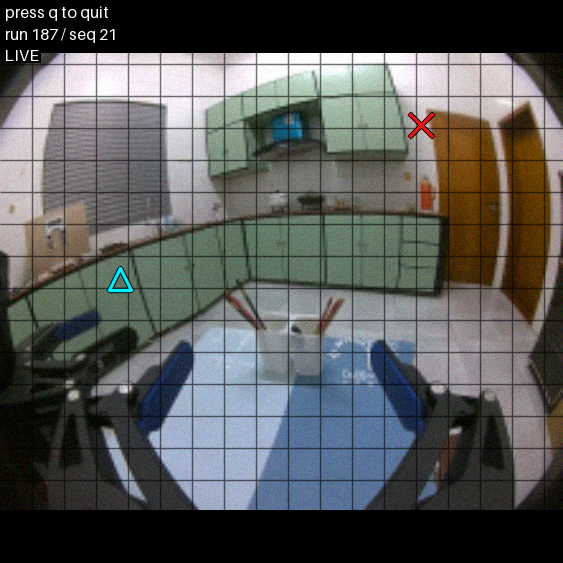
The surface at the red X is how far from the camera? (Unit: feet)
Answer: About 5.0 ft
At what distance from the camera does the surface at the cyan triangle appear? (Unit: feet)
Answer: About 3.9 ft
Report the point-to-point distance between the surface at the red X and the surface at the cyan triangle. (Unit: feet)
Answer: About 10.5 ft
